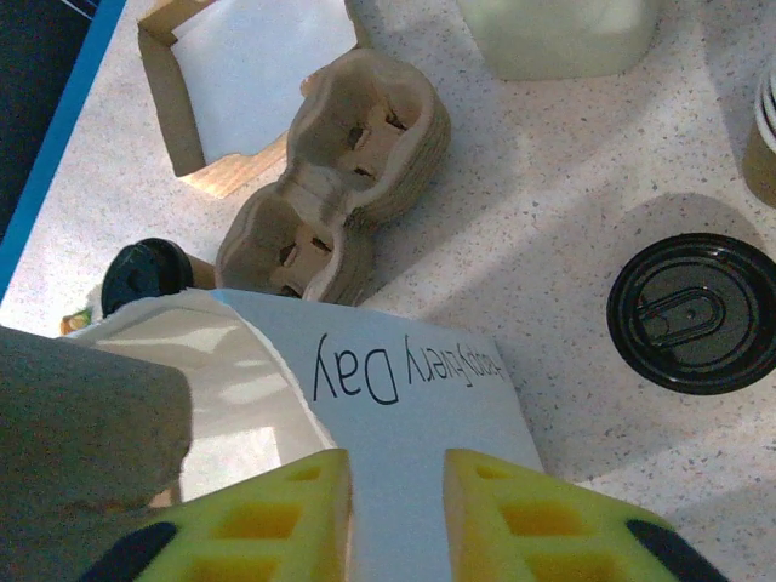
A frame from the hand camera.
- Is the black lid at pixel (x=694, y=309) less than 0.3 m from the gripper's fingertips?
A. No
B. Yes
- B. Yes
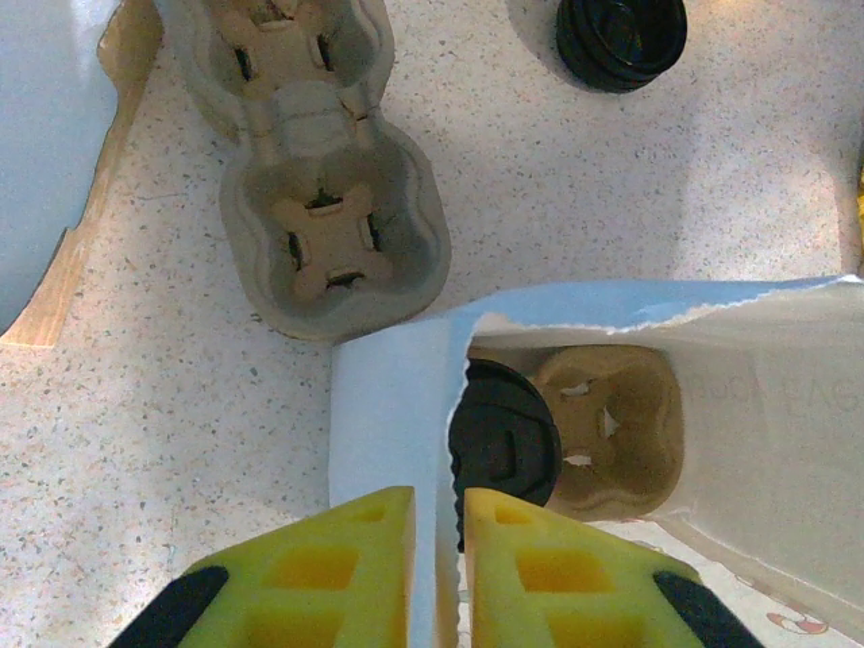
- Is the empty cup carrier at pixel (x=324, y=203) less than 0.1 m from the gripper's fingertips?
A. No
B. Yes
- A. No
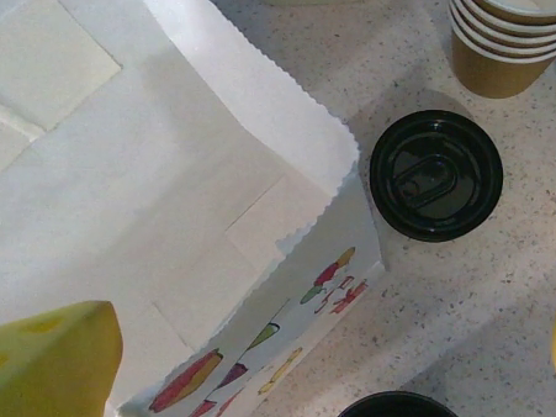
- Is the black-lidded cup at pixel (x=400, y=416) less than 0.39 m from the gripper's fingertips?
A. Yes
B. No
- A. Yes
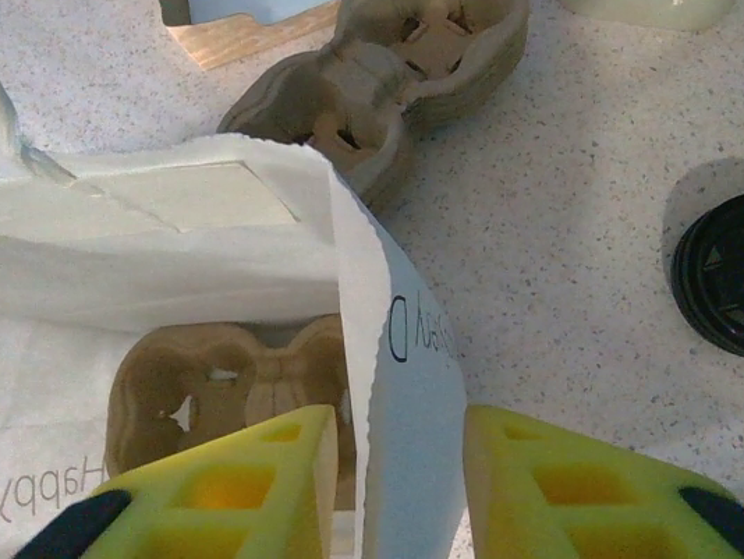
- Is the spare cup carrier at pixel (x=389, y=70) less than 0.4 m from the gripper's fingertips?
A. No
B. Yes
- B. Yes
